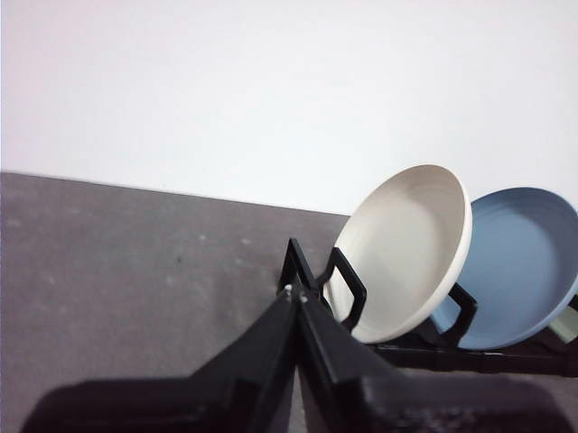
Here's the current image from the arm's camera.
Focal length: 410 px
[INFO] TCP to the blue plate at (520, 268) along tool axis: 0.292 m
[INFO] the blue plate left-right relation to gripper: right
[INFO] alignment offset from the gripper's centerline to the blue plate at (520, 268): right 0.241 m, down 0.136 m
